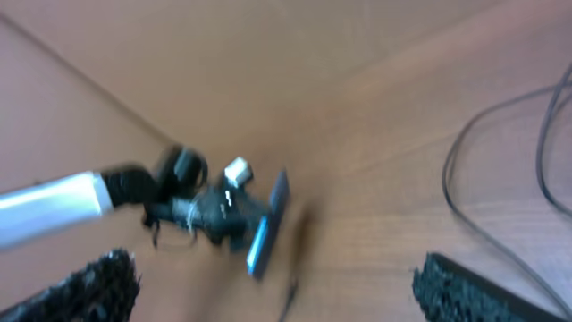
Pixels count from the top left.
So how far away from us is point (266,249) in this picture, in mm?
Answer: Roughly 428 mm.
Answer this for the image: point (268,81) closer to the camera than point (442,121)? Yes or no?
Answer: No.
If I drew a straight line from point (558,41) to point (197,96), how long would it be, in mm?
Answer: approx 778 mm
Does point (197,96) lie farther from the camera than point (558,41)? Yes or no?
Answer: Yes.
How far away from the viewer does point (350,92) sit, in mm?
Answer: Maybe 639 mm.
